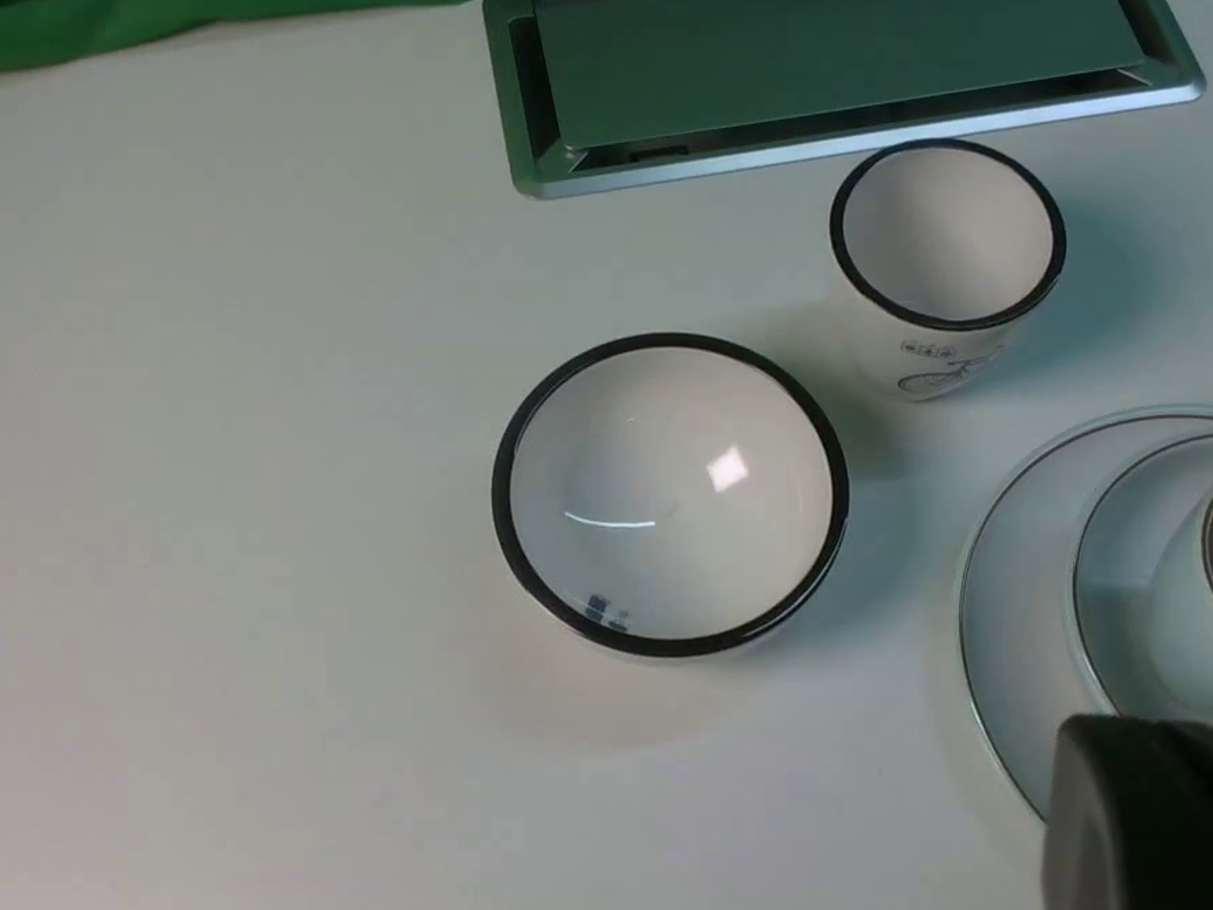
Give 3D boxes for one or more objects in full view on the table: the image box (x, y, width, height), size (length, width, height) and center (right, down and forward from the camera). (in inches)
1. white bowl with black rim: [492, 333, 357, 325], [4.3, 4.3, 2.1], [0.9, 0.8, 16.5] in
2. white cup with black rim: [830, 139, 236, 261], [3.0, 3.0, 3.1], [4.5, -2.2, 17.4] in

